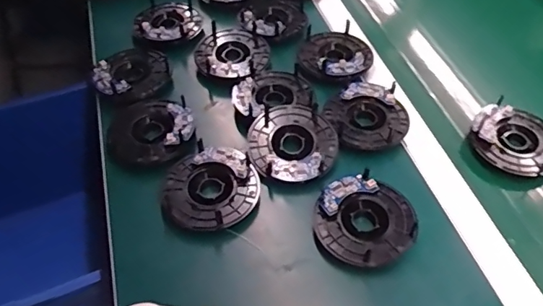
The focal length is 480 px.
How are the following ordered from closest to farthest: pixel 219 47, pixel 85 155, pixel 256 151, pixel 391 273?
pixel 391 273, pixel 256 151, pixel 219 47, pixel 85 155

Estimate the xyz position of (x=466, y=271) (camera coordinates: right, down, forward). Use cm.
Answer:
(19.6, 11.9, 47.7)

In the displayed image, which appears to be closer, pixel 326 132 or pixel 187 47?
pixel 326 132

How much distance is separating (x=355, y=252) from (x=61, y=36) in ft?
4.706

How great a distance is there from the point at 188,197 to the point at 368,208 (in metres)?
0.192

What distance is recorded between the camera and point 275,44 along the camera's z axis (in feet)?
2.239

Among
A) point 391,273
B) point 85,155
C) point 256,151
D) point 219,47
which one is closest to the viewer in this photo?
point 391,273

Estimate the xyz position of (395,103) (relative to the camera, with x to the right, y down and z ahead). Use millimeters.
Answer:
(154, -61, 590)

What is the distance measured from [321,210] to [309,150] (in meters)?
0.084

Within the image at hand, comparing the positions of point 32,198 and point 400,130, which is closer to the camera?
point 400,130

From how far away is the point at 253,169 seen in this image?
1.720 ft

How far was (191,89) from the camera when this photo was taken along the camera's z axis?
635 millimetres

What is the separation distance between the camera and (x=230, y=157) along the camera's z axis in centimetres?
53.0

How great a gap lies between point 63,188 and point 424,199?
76.7 centimetres

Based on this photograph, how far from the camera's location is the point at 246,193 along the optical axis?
51.1 centimetres

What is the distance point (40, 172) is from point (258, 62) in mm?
567

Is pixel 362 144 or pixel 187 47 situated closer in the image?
pixel 362 144

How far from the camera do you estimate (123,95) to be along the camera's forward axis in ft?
1.994

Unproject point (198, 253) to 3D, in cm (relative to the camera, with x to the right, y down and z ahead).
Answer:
(-7.8, 10.7, 50.7)

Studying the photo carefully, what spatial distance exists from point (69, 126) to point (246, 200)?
55.3 cm

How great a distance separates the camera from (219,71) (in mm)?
628

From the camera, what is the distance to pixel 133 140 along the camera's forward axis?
1.853 feet

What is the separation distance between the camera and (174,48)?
68.7cm
